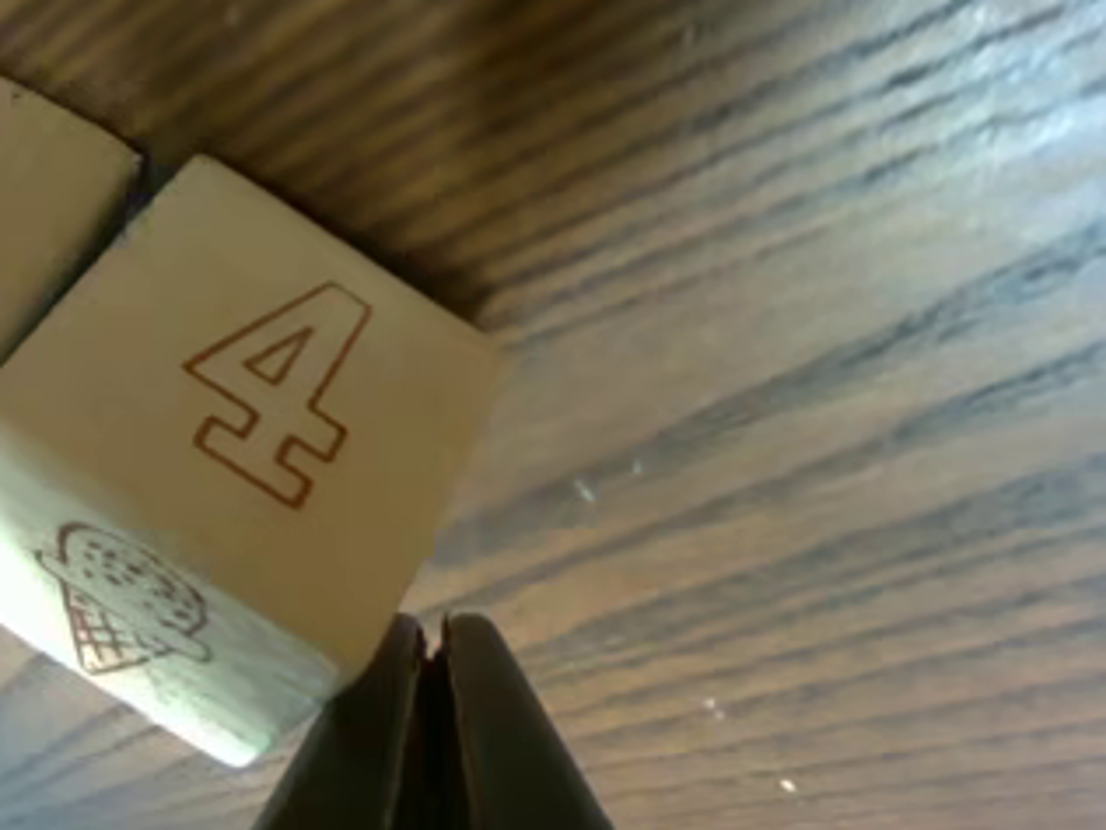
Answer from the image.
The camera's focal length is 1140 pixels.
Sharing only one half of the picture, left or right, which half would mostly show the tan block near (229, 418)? left
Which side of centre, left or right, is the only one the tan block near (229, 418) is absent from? right
